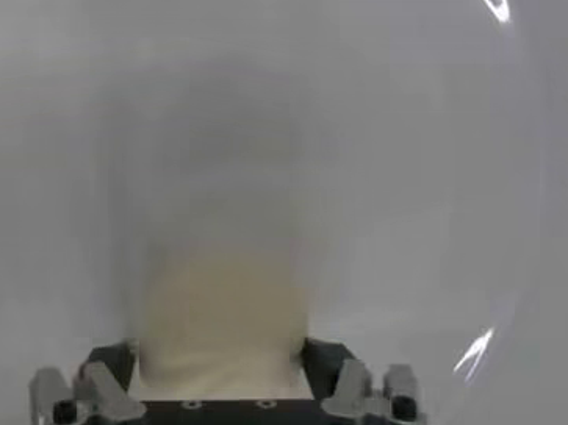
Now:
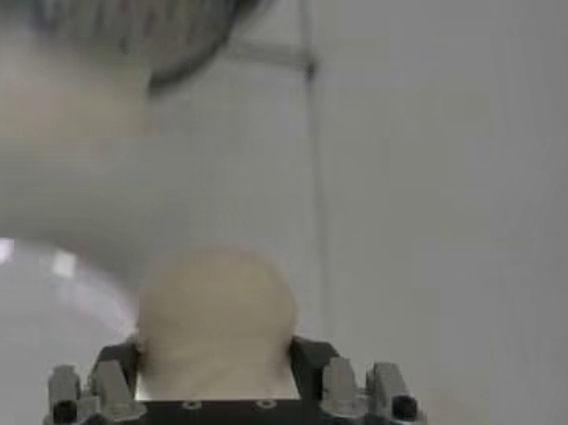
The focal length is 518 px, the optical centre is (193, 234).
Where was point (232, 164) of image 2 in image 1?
out of view
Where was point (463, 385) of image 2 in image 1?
out of view
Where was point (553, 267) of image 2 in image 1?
out of view
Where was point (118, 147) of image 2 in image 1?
out of view
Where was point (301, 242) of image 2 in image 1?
out of view
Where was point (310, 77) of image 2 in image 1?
out of view
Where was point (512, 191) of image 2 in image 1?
out of view
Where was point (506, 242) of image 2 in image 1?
out of view
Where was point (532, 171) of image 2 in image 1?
out of view
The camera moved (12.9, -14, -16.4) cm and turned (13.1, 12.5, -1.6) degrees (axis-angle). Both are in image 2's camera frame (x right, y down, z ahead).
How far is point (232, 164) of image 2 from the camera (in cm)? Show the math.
Match in image 1: out of view, so can't triangulate
Estimated depth ≈ 54.3 cm
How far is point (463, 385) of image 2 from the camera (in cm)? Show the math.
Match in image 1: out of view, so can't triangulate
Estimated depth ≈ 43.9 cm
